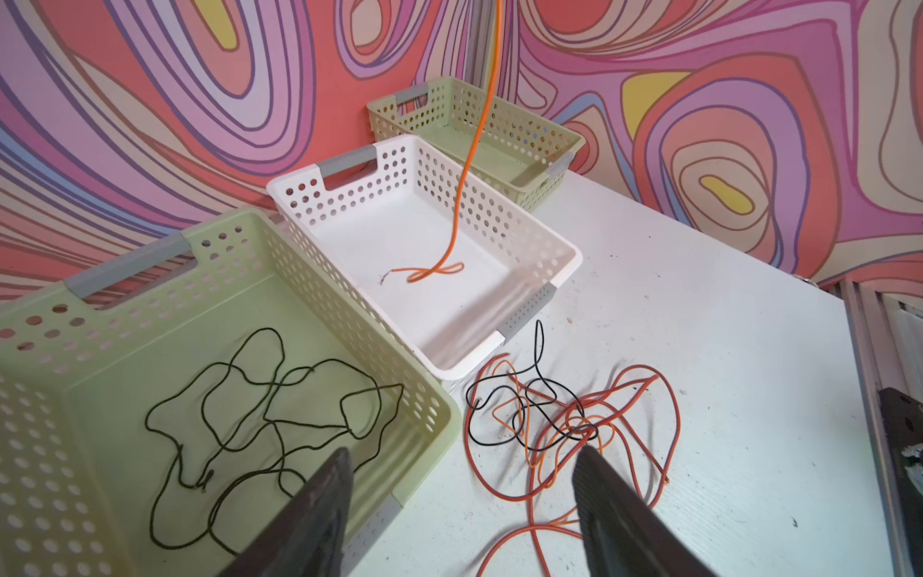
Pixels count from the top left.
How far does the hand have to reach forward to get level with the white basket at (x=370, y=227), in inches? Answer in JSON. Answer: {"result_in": 14.6}
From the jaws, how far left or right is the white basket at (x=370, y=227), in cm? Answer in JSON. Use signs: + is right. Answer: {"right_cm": -12.4}
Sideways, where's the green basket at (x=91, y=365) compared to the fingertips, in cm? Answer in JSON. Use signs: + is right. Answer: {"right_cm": -32.2}
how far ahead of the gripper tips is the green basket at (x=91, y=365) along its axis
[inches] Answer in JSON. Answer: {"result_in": 6.4}
